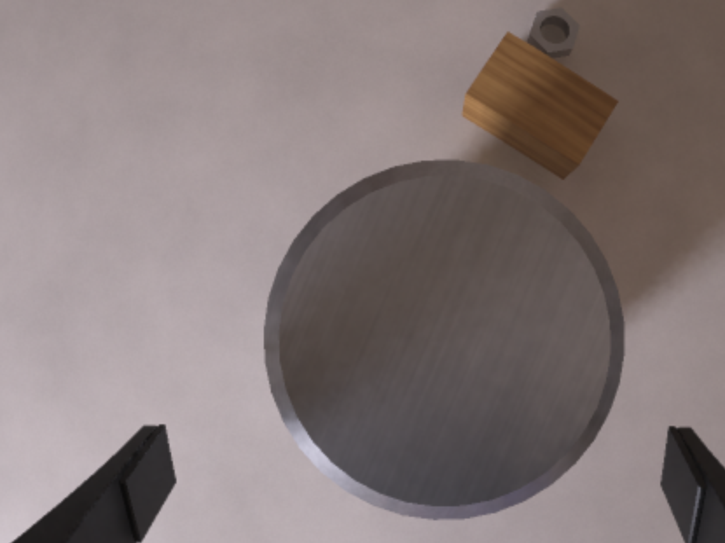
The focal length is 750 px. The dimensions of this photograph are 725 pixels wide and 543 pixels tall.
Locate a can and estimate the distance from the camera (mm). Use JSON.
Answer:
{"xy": [444, 339], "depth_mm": 144}

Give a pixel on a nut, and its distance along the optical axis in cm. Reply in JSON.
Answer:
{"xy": [559, 21], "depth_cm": 25.0}

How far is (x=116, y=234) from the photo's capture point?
26.6 cm

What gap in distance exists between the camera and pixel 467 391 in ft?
0.471

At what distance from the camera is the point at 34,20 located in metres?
0.274

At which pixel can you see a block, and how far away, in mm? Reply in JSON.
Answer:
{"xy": [537, 105], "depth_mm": 226}

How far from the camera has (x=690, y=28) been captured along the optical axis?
0.250 meters
